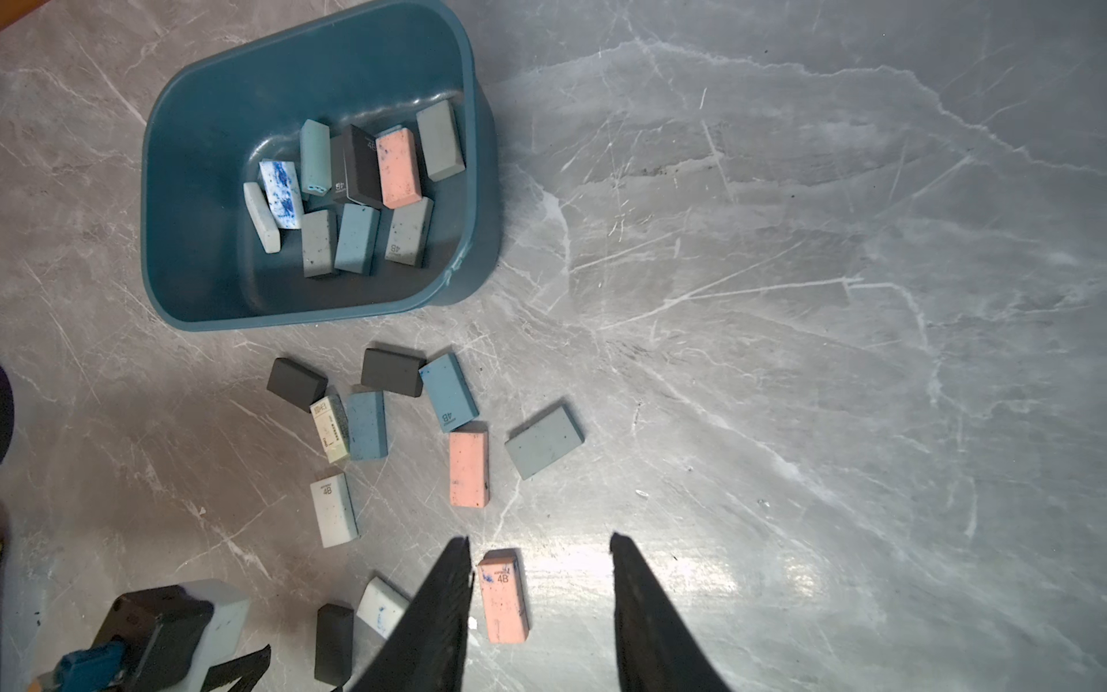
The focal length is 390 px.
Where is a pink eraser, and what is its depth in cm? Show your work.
Pixel: (503, 595)
Opposite edges: (482, 600), (526, 593)
Size in pixels = √((526 − 482)² + (600 − 593)²) = 45 px
True size ≈ 2.8 cm
Distance = focal length × true size / size in pixels = 390 × 2.8 / 45 = 24.3 cm
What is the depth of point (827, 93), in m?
0.21
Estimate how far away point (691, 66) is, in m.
0.23
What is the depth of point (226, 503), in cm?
31.8
